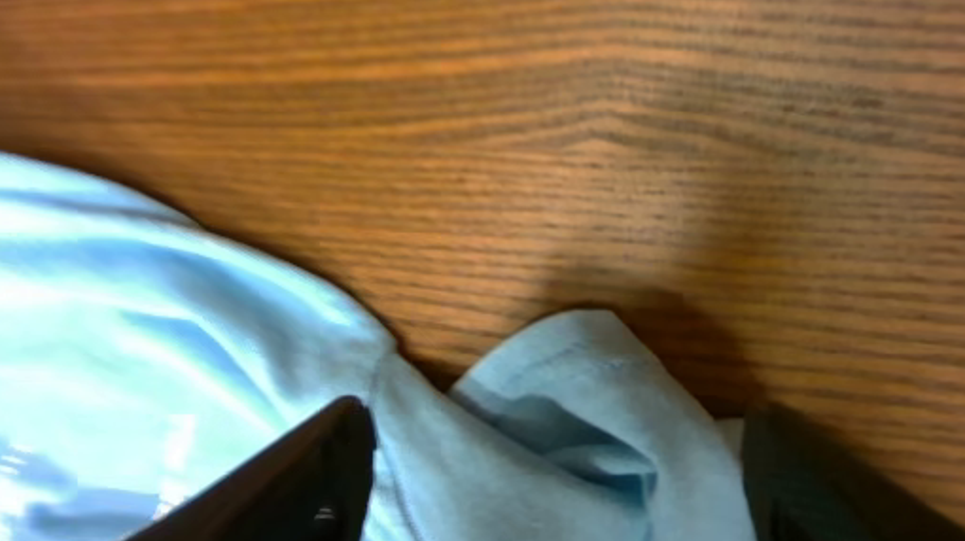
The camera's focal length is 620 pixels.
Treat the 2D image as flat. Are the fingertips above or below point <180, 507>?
Above.
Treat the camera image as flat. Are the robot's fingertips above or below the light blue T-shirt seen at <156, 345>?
Below.
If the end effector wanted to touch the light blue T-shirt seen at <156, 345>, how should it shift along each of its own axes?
11.9 cm to the left / 4.1 cm down / 7.4 cm forward.
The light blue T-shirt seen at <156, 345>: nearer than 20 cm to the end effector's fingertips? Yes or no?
Yes.
